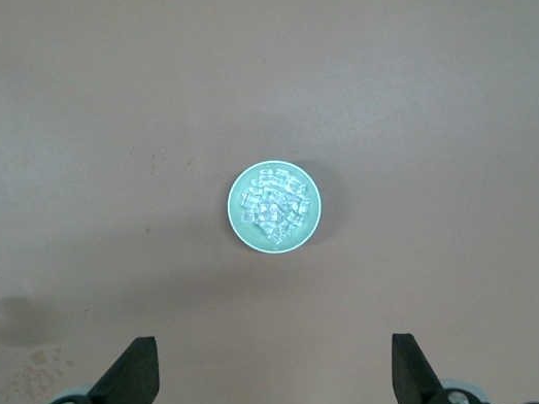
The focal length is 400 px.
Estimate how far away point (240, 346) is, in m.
0.65
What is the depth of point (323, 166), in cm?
62.2
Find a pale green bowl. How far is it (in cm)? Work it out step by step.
Position in the image: (249, 232)
Edges: (228, 207), (321, 207)
Size in the image = 321 - 228 = 93 px
True size ≈ 13.7 cm
Depth = focal length × true size / size in the image = 400 × 13.7 / 93 = 58.9 cm
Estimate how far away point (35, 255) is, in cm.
62.6
